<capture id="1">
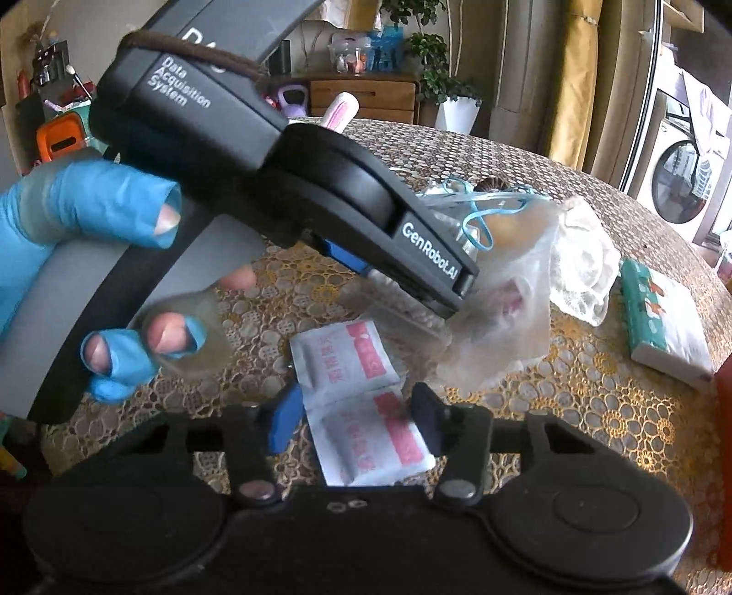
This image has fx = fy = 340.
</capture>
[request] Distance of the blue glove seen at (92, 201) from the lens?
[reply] 2.9 inches
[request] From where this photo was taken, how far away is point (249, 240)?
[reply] 4.9 inches
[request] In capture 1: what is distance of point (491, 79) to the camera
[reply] 52.3 inches
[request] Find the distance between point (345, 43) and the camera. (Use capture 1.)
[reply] 53.7 inches
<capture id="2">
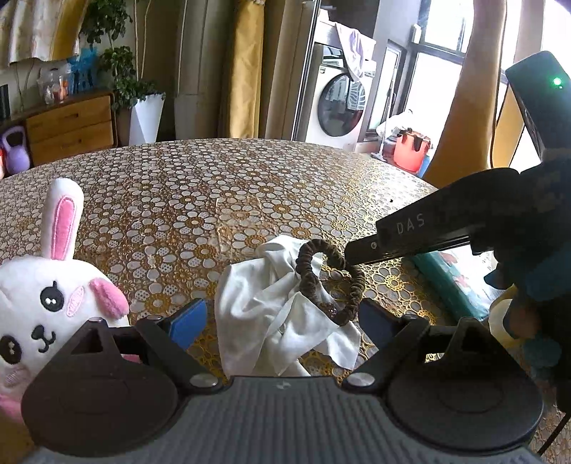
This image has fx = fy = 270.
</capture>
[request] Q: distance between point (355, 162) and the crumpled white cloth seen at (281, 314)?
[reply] 15.1 inches
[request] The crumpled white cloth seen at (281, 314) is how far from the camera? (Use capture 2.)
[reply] 6.3 inches
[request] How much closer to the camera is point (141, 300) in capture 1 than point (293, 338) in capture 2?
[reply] 1.8 inches
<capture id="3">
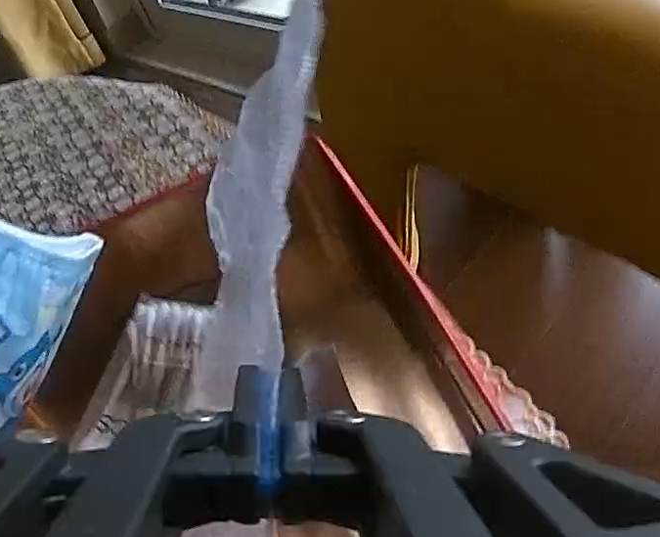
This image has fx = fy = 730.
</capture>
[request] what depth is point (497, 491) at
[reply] 3.2 inches
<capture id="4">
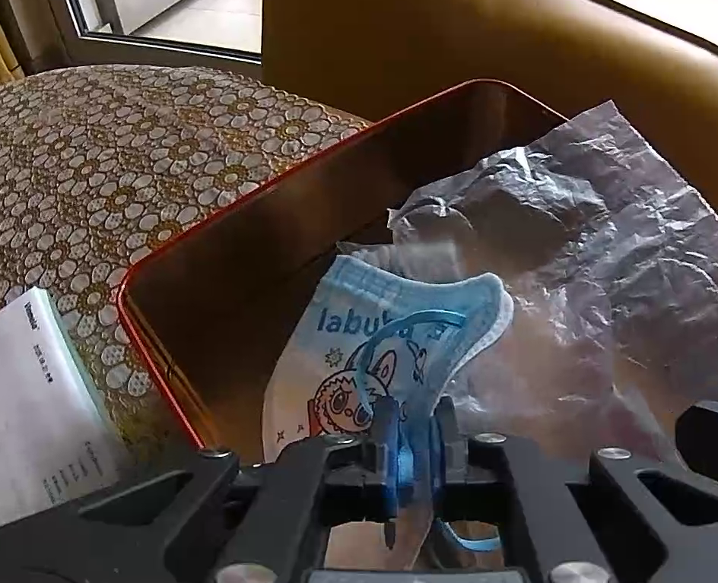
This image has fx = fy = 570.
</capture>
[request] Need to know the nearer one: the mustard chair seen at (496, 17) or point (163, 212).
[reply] point (163, 212)
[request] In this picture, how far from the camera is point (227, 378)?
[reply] 8.9 inches
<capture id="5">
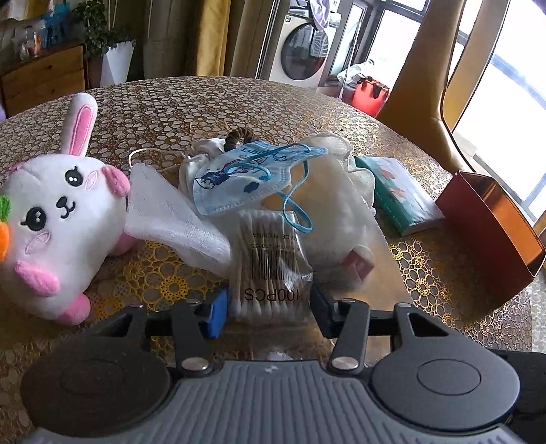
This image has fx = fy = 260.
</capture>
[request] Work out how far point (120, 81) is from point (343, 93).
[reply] 77.0 inches
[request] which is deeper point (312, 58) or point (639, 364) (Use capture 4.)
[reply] point (312, 58)
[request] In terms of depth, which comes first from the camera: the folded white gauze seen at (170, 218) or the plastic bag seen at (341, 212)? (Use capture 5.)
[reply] the folded white gauze
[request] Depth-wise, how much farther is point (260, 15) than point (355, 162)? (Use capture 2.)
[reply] 22.2 inches
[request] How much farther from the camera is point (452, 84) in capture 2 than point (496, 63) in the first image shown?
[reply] 21.0 inches
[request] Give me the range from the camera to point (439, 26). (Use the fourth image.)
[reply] 19.7 inches
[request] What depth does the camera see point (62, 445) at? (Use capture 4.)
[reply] 7.5 inches
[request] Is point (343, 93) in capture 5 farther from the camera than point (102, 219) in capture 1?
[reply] yes
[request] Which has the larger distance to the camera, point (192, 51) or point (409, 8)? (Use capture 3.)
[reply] point (192, 51)
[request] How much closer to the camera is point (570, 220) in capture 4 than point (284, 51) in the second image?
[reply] 39.1 inches
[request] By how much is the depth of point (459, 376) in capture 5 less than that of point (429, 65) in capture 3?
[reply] 21.9 inches
